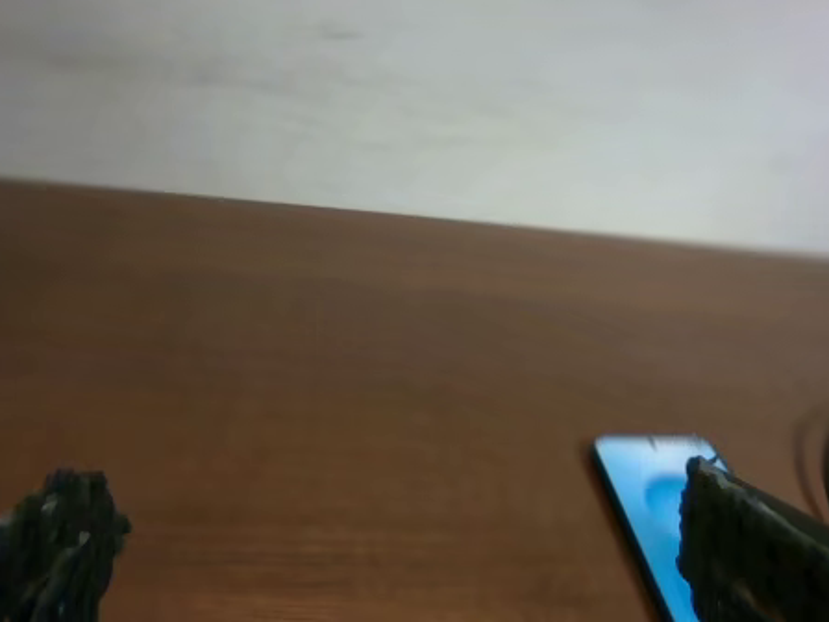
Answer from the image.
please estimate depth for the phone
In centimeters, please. About 33.6 cm.
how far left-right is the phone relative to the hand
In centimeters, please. 13.5 cm right.
